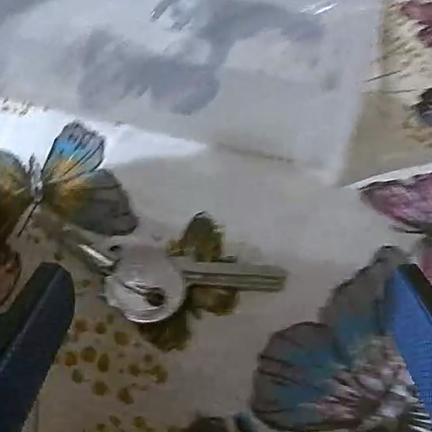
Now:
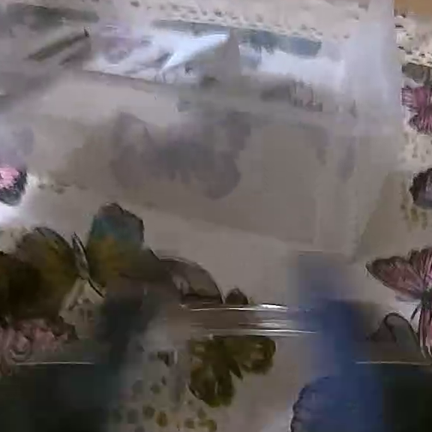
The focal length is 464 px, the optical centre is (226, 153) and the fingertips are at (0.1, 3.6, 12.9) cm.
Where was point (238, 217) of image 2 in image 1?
[213, 134]
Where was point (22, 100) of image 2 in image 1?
out of view
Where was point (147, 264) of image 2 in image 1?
[104, 185]
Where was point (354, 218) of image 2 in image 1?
[345, 132]
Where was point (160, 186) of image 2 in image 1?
[129, 103]
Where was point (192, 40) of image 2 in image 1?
out of view
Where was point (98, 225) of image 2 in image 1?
[58, 145]
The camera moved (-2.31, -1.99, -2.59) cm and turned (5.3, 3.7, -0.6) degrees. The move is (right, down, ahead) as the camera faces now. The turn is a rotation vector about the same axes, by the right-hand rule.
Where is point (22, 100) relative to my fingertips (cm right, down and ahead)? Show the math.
Same point in image 1: out of view, so can't triangulate
Depth by eye ≈ 18.3 cm
Right of the camera ≈ -8.7 cm
Down from the camera ≈ -2.2 cm
Offset = (right, down, depth) - fingertips = (-8.7, -2.2, 18.3) - (0.1, 3.6, 12.9) = (-8.8, -5.8, 5.4) cm
If I closed now, would that point be between the fingertips? no
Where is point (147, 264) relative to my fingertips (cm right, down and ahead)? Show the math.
Same point in image 1: (104, 185)
Lens distortion: small
Without the rotation = (104, 185) rotated by (-5.3, -3.7, 0.6) degrees = (69, 228)
Parallax in x = 69 - 147 = -78 px
Pixels from centre = 69 - 226 = -157 px
Depth = (focal length × move right - pixels from centre × move ahead) / parallax = (464 × (-2.31) - (-157) × (-2.59)) / (-78) = (-1071.84 - 406.63) / (-78) = -1478.47 / (-78) = 19.0 cm
Right of the camera ≈ -3.4 cm
Down from the camera ≈ 4.7 cm
Offset = (right, down, depth) - fingertips = (-3.4, 4.7, 19.0) - (0.1, 3.6, 12.9) = (-3.5, 1.1, 6.1) cm
If I closed now, would that point be between the fingertips? no
